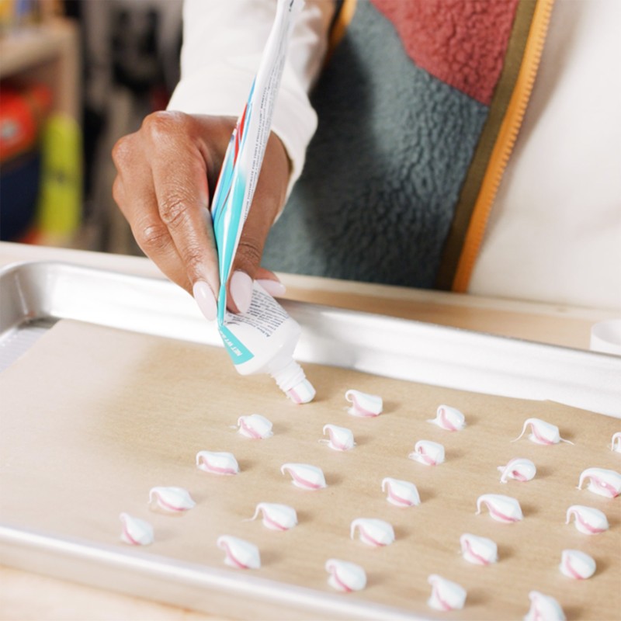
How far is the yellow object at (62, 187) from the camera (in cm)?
149.8
